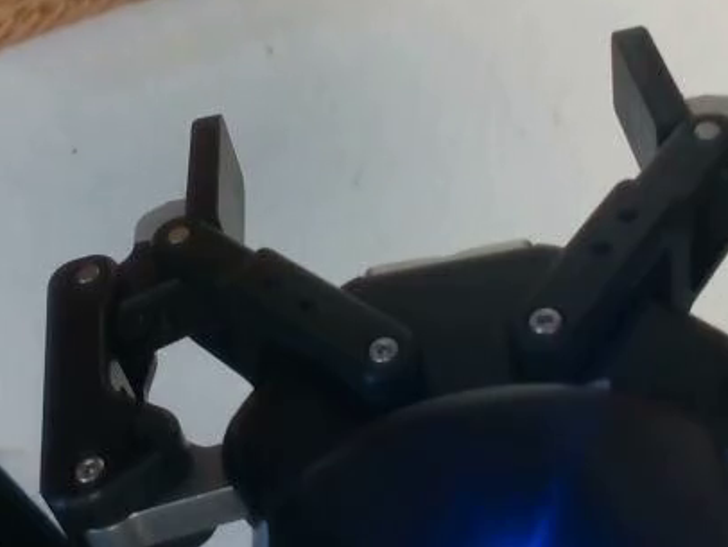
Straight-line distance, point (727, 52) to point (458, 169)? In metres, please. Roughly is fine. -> That's roughly 0.13 metres.
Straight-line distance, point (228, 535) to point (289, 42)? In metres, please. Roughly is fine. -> That's roughly 0.41 metres.
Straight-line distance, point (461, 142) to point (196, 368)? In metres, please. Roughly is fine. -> That's roughly 0.22 metres.
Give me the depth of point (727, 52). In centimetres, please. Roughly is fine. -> About 49 centimetres from the camera.
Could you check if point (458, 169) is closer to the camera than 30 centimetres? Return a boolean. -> false
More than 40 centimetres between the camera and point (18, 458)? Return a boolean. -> true
